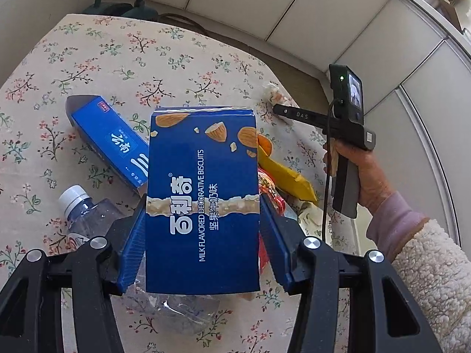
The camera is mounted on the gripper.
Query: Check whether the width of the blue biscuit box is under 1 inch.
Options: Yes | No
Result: No
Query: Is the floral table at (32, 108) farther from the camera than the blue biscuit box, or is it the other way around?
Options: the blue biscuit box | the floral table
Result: the floral table
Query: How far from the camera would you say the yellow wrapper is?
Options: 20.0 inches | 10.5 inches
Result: 10.5 inches
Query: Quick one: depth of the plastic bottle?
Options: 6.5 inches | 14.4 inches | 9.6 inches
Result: 6.5 inches
